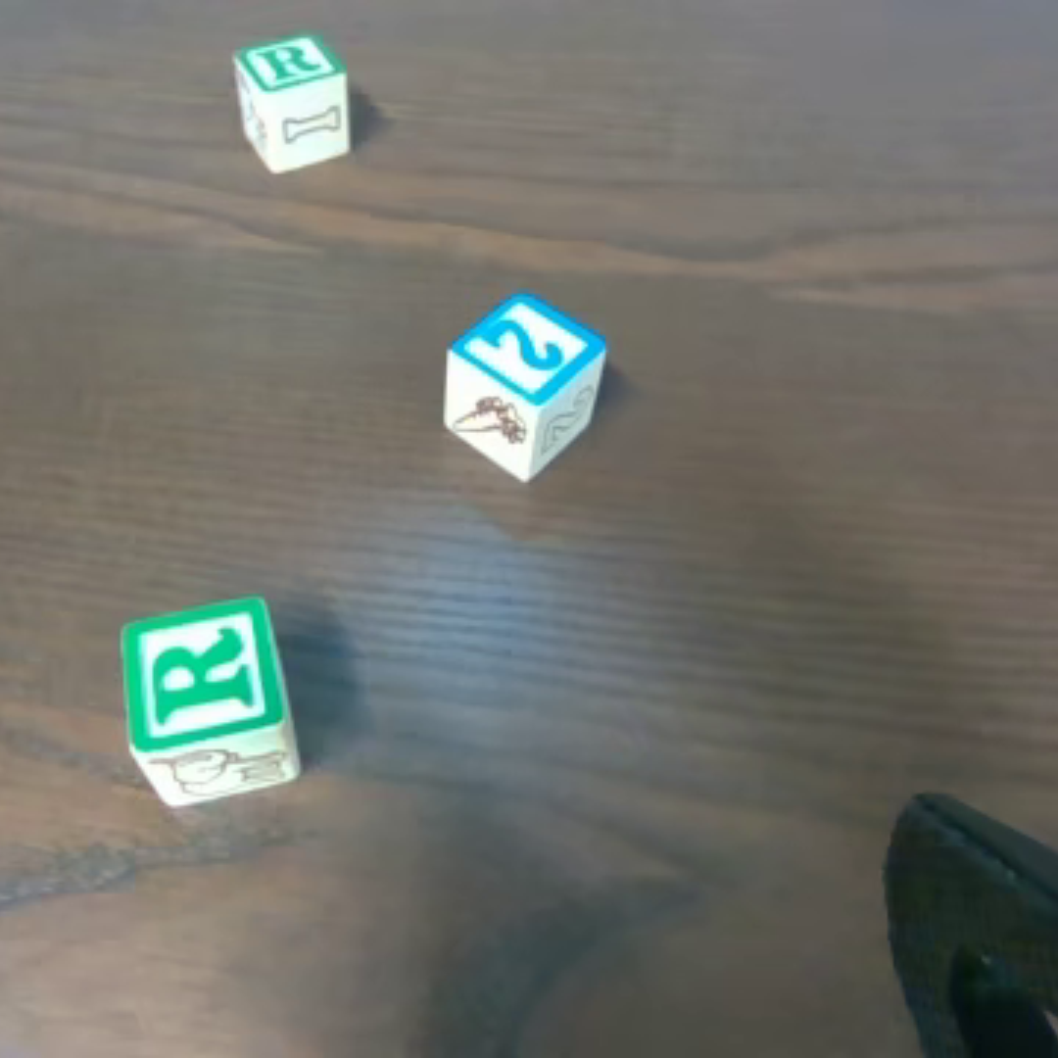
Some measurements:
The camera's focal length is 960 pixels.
How much jaw opening does the block at (204, 689) require?
a. 0.249 meters
b. 0.030 meters
c. 0.061 meters
d. 0.123 meters
b
What's the distance to the block at (204, 689) from the camera position?
a. 0.186 meters
b. 0.323 meters
c. 0.559 meters
d. 0.108 meters
a
